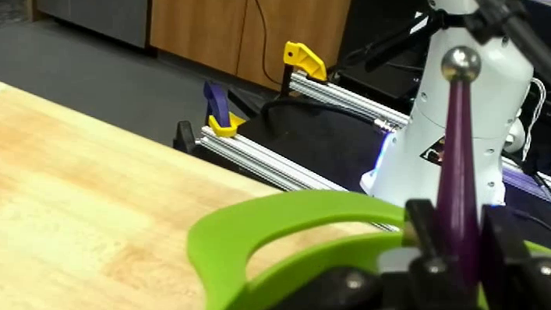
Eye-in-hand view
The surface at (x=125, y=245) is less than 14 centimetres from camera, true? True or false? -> False
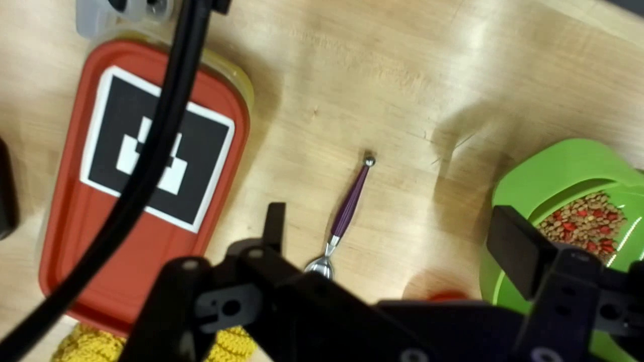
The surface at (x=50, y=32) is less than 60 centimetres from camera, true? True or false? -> True
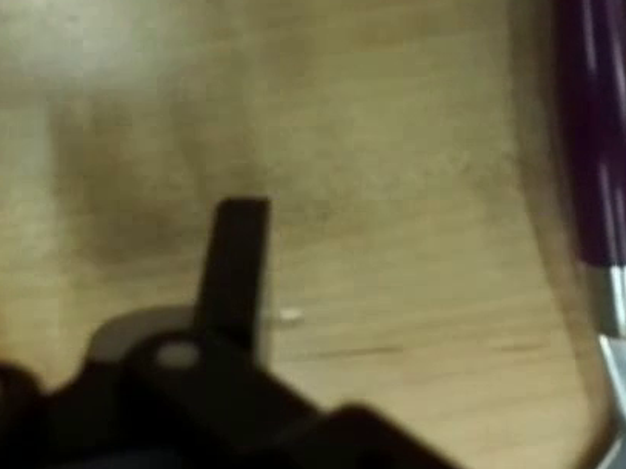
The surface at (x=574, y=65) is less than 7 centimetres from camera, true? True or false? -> False
